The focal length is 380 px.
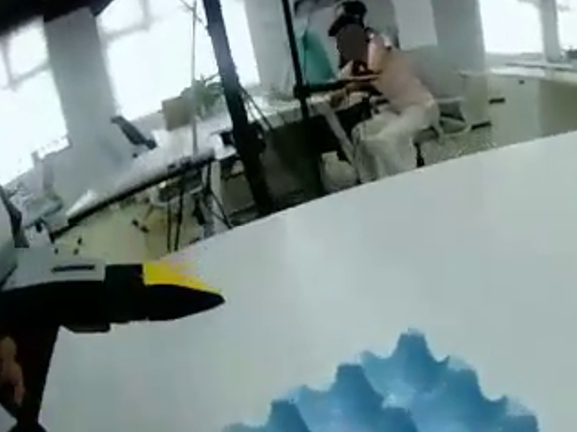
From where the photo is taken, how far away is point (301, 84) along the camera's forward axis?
5.534 feet

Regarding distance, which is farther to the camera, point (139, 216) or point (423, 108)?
point (139, 216)

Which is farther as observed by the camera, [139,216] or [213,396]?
[139,216]

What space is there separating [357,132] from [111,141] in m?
3.002

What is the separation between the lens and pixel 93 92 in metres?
3.737

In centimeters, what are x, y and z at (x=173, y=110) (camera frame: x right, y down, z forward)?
(-90.5, -83.8, 282.8)

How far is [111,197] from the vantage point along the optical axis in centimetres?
56.4

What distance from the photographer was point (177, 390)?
27.9 centimetres

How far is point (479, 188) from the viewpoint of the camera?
0.514m

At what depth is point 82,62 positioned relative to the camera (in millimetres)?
3608

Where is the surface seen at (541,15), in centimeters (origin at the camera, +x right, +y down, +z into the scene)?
(357.4, -330.3, 432.9)

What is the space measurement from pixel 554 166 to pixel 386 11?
4.493 meters

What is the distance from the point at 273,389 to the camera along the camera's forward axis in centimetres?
25.9

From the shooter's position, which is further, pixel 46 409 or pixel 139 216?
pixel 139 216

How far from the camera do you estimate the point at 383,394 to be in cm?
20.0

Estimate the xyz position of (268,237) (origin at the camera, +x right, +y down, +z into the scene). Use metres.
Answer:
(-0.027, 0.029, 0.508)

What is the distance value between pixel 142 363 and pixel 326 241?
0.252 metres

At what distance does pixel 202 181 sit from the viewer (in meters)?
1.983

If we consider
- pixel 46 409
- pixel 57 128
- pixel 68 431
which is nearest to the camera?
pixel 68 431

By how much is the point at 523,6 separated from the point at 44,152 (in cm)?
650.0

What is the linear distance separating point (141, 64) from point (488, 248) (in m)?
4.273

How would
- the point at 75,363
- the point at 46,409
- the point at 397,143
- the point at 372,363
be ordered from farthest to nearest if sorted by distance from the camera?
1. the point at 397,143
2. the point at 75,363
3. the point at 46,409
4. the point at 372,363

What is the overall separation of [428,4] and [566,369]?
13.447 ft
